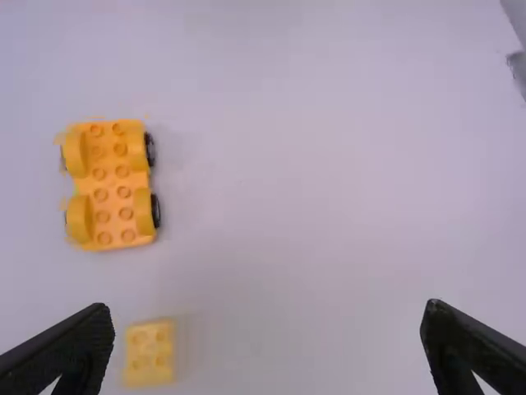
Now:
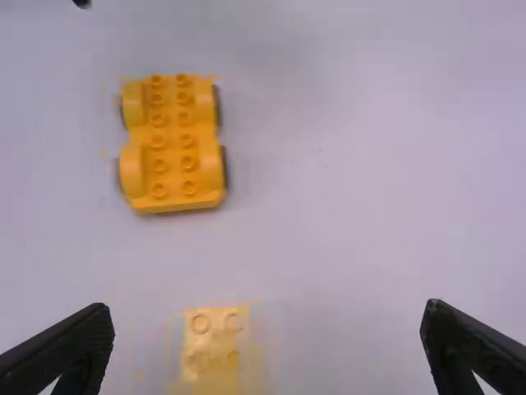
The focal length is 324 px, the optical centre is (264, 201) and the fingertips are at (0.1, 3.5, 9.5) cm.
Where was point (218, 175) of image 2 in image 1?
[150, 223]
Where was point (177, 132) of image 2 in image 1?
[115, 185]
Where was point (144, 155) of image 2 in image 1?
[88, 209]
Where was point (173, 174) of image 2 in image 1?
[113, 223]
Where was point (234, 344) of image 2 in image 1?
[165, 351]
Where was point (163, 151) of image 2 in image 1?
[104, 202]
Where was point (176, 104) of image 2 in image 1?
[113, 155]
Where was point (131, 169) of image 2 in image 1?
[77, 222]
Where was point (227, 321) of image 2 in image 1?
[158, 334]
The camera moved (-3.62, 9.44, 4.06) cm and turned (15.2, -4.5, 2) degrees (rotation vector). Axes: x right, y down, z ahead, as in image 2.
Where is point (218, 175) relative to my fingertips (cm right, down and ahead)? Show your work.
Match in image 1: (150, 223)
Lens distortion: small
Corrected for the turn = (150, 223) rotated by (-15.2, 4.5, -2) degrees = (175, 315)
Disparity in y = 315 - 175 = 140 px
Pixels from centre = 315 - 201 = 114 px
Depth = (focal length · move down - pixels from centre · move ahead) / disparity = (324 · 9.44 - 114 · 4.06) / 140 = (3058.56 - 462.84) / 140 = 2595.72 / 140 = 18.5 cm
Right of the camera = (x - centre x) · depth / focal length = (218 - 264) · 18.5 / 324 = -2.6 cm
Down from the camera = (y - centre y) · depth / focal length = (175 - 201) · 18.5 / 324 = -1.5 cm
From the fingertips = (right, down, depth) - fingertips = (-2.6, -1.5, 18.5) - (0.1, 3.5, 9.5) = (-2.7, -5.0, 9.0) cm
Between the fingers? no
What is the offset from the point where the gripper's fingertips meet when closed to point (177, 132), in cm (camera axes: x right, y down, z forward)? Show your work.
Match in image 1: (115, 185)
Lens distortion: small
Corrected for the turn = (115, 185) rotated by (-15.2, 4.5, -2) degrees = (143, 276)
Disparity in y = 276 - 132 = 144 px
Pixels from centre = 276 - 201 = 75 px
Depth = (focal length · move down - pixels from centre · move ahead) / disparity = (324 · 9.44 - 75 · 4.06) / 144 = (3058.56 - 304.5) / 144 = 2754.06 / 144 = 19.1 cm
Right of the camera = (x - centre x) · depth / focal length = (177 - 264) · 19.1 / 324 = -5.1 cm
Down from the camera = (y - centre y) · depth / focal length = (132 - 201) · 19.1 / 324 = -4.1 cm
From the fingertips = (right, down, depth) - fingertips = (-5.1, -4.1, 19.1) - (0.1, 3.5, 9.5) = (-5.2, -7.6, 9.6) cm
Between the fingers? no
